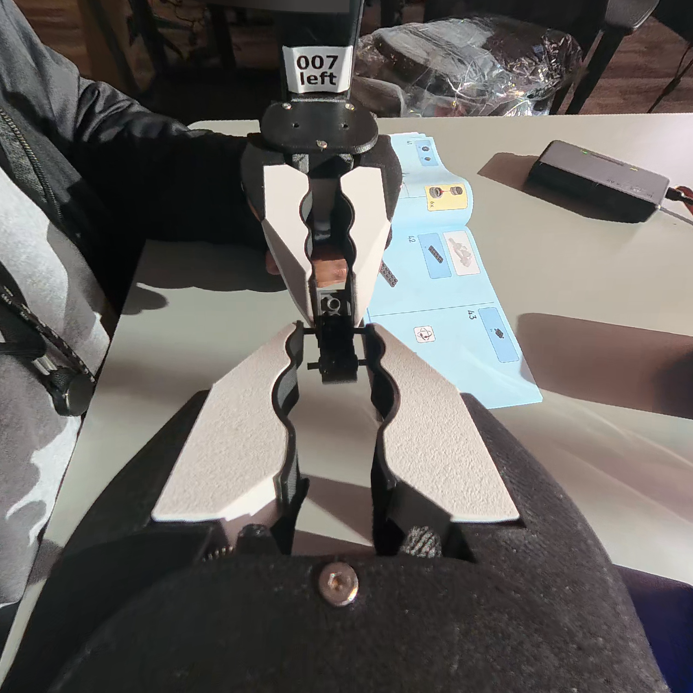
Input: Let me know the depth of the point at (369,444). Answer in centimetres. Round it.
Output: 24 centimetres.
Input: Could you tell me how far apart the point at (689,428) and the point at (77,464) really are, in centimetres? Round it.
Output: 45 centimetres.
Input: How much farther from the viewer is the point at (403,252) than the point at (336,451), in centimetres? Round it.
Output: 9 centimetres.
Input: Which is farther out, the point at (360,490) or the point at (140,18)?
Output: The point at (140,18).
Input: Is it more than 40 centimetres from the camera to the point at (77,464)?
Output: No.
